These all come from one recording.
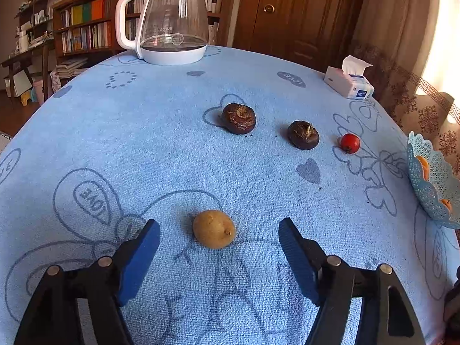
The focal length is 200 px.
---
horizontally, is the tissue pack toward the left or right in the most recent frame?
Right.

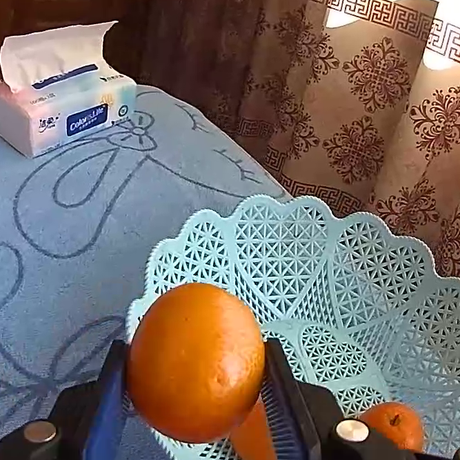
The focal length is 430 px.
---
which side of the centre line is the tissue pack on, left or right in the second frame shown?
Left.

